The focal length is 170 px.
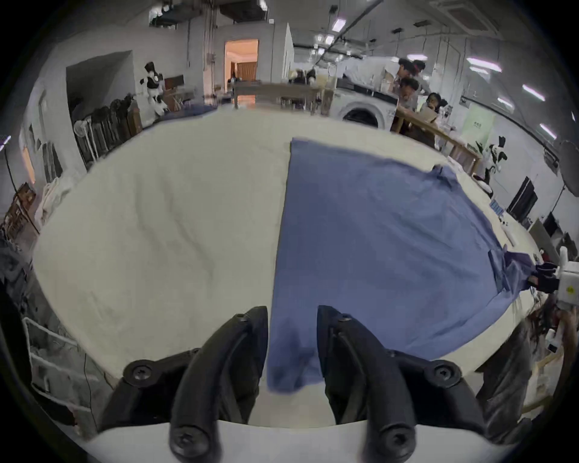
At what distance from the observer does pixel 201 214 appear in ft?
0.711

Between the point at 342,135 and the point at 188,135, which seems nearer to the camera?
the point at 188,135

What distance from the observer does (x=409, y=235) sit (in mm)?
232

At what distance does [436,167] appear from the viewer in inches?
15.70

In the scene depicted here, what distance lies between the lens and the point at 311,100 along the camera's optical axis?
1264 millimetres

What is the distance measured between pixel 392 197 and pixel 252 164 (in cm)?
28.2

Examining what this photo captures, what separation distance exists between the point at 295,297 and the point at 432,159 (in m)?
0.962

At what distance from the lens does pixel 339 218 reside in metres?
0.239

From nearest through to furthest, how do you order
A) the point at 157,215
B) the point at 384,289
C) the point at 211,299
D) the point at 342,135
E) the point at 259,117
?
1. the point at 211,299
2. the point at 384,289
3. the point at 157,215
4. the point at 342,135
5. the point at 259,117

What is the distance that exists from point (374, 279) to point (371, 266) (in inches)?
0.66

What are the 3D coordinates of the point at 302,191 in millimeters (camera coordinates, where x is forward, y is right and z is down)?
(269, 21, -65)

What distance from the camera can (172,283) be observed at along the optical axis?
5.90 inches

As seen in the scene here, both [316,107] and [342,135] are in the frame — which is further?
[316,107]

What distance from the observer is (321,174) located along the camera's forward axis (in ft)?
1.029

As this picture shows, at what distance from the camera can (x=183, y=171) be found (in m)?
0.287

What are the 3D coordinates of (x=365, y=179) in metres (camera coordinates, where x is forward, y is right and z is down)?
(0.323, 0.155, -0.109)

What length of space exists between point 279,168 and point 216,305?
260 millimetres

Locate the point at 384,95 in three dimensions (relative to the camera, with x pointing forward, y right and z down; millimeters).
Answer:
(990, 796, -1145)

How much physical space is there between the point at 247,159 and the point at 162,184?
177 millimetres

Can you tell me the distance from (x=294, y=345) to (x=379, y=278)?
0.122m

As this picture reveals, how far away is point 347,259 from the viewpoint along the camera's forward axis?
195mm

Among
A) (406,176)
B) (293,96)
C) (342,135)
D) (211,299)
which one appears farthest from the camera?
(293,96)
